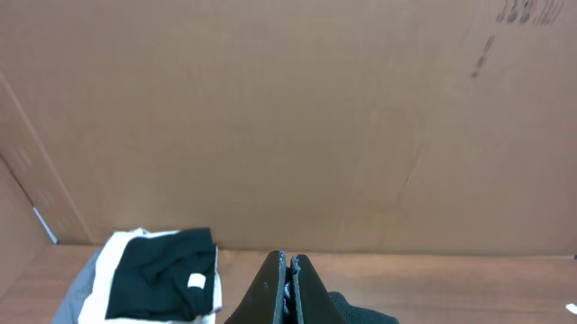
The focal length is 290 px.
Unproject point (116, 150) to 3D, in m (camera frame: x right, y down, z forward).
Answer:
(-0.367, -0.026, 0.615)

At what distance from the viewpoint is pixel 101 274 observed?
63.4 centimetres

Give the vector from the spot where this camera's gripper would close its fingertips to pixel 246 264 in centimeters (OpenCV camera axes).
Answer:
(-11.8, 24.3, 70.4)

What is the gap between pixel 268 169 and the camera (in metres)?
0.667

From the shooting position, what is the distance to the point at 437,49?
0.531 metres

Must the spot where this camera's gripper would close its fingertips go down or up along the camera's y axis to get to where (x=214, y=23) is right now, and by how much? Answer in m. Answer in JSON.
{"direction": "up", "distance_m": 0.262}

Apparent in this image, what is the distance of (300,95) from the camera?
56.2cm

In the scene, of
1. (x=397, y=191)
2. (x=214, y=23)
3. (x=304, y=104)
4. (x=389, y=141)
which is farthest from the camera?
(x=397, y=191)

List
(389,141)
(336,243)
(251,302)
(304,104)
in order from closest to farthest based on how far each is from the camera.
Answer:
(251,302)
(304,104)
(389,141)
(336,243)

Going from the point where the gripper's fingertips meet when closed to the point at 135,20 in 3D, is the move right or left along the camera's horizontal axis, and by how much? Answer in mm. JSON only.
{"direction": "left", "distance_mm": 249}

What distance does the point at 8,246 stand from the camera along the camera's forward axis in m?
0.670

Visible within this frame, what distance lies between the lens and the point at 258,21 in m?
0.479

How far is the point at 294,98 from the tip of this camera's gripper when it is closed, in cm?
49.6

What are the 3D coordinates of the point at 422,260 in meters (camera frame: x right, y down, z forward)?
(0.394, 0.291, 0.868)

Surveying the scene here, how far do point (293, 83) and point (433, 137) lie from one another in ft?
1.114

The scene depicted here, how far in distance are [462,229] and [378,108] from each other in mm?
505

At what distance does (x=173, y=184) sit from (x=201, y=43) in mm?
337

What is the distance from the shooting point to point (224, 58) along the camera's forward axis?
511 mm

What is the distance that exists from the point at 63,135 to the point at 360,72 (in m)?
0.603

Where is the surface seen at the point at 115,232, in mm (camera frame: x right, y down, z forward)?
(-454, 181, 755)

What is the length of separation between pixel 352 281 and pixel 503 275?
0.460m

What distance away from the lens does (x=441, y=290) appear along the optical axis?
788mm

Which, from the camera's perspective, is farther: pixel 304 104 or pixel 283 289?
pixel 304 104

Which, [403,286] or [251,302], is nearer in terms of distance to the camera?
[251,302]

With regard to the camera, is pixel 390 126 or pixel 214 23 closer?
pixel 214 23

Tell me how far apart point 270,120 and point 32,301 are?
68.1 cm

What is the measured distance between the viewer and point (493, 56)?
0.548 m
